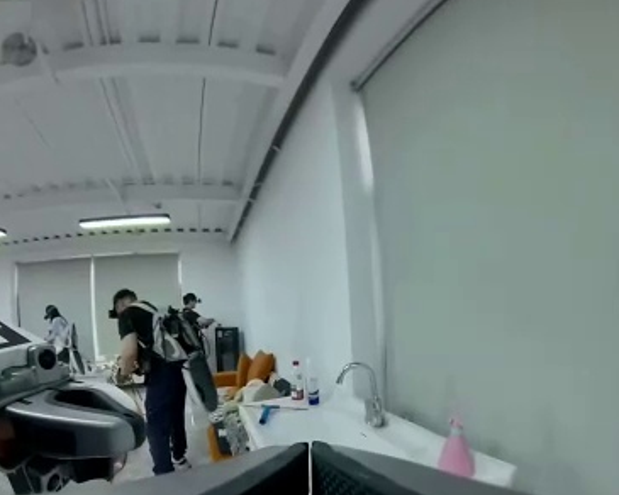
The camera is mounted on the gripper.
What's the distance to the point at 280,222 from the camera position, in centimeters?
around 227 centimeters
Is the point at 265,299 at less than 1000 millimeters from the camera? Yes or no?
no
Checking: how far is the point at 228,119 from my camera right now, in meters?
around 2.18 meters
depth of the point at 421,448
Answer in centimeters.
around 59 centimeters
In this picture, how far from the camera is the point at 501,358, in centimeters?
around 64 centimeters
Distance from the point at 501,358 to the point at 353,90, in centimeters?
around 159 centimeters
